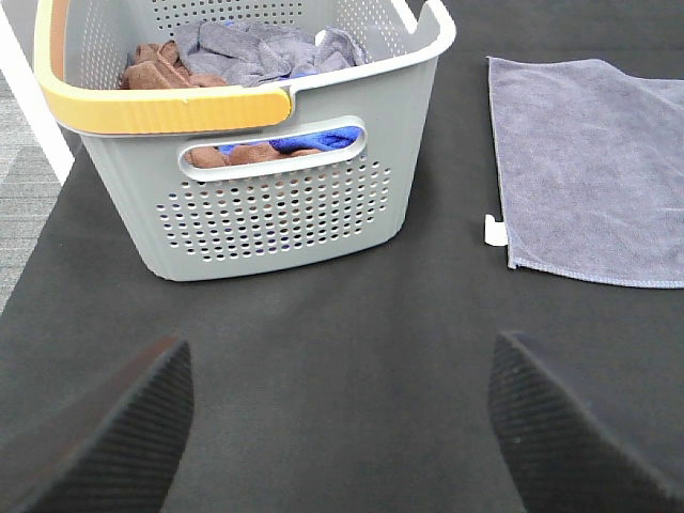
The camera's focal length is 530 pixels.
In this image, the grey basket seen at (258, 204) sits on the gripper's left.
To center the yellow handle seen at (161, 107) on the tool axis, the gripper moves 0.095 metres left and 0.033 metres up.
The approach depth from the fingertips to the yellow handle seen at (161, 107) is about 0.198 metres.
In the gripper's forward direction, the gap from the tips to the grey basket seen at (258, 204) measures 0.257 metres.
